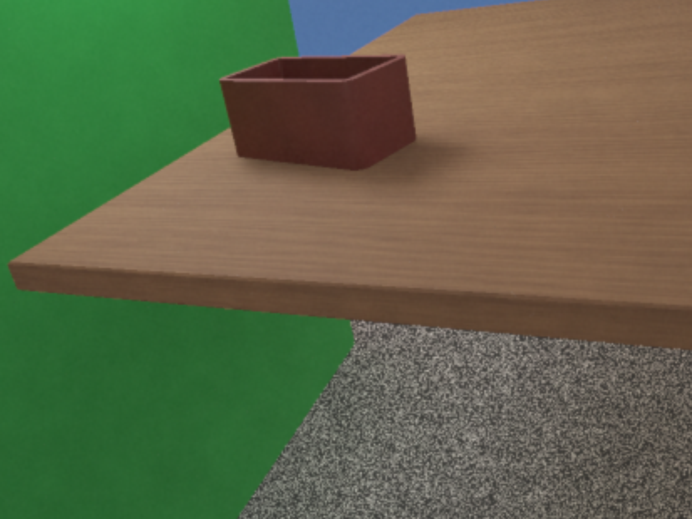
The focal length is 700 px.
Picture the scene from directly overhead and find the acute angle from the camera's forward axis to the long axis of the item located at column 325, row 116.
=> Roughly 46°
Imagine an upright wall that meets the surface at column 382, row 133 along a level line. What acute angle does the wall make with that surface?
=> Roughly 0°
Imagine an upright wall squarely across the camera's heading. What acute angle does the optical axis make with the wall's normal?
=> Roughly 26°
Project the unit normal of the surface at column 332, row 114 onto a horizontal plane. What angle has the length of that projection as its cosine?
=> Roughly 0°
